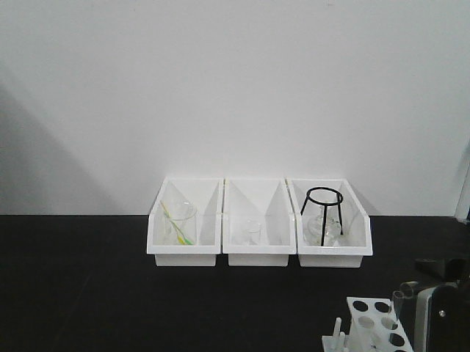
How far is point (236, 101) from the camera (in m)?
0.858
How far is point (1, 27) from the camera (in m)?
0.788
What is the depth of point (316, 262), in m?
0.786
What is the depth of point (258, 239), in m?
0.872
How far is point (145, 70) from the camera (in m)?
0.833
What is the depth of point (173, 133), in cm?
88.8
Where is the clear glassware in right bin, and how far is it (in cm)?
(322, 227), 85.5 cm
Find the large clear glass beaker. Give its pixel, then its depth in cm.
(179, 218), 96.0 cm
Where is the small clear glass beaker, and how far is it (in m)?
(250, 228), 0.904 m
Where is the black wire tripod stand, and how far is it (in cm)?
(308, 198), 92.7 cm
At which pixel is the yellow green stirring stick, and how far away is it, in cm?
(182, 238), 86.6 cm
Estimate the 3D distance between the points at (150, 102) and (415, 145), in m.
0.658
